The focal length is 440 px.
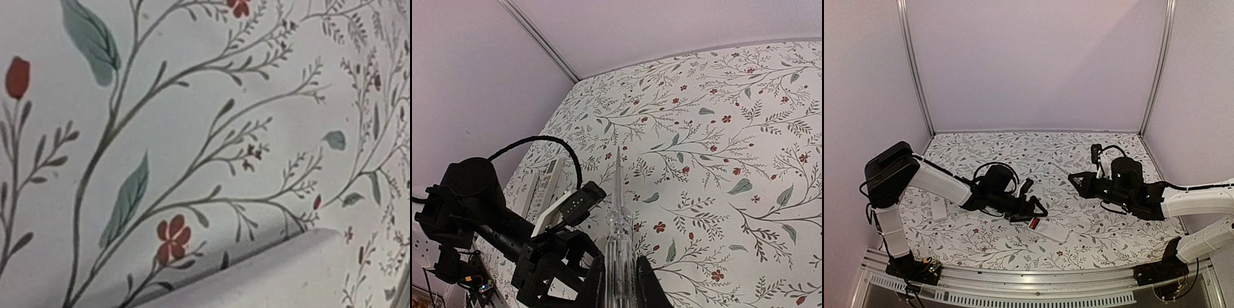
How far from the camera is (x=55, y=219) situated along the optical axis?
0.338 feet

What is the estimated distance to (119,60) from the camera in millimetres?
116

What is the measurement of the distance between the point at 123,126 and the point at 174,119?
0.019 m

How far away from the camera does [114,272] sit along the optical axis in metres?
0.116

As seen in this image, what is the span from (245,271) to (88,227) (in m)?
0.056

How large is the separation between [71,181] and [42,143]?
12mm

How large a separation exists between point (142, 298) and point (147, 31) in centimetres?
7.7

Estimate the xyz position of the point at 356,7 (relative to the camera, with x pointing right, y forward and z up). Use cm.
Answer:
(8.8, 23.7, 8.6)

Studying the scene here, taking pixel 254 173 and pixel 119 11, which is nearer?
pixel 119 11

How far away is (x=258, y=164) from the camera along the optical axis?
16.5 cm

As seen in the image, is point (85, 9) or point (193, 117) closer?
point (85, 9)

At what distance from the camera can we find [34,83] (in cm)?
9.8

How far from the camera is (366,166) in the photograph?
0.807 ft

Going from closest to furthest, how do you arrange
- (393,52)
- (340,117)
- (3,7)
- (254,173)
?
(3,7)
(254,173)
(340,117)
(393,52)

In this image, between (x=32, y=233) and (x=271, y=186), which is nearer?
(x=32, y=233)

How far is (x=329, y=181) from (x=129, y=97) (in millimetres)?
125

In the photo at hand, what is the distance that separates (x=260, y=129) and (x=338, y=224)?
8.6 cm

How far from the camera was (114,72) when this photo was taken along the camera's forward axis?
0.115 m

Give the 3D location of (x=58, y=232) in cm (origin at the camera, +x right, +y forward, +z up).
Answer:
(-3.6, 10.3, -1.9)

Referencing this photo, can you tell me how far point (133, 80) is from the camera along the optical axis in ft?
0.394

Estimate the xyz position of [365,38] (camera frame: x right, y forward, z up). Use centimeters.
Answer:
(9.6, 24.5, 7.0)

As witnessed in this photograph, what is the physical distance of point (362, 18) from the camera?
24.3 centimetres

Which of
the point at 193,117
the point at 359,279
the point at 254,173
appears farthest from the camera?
the point at 359,279
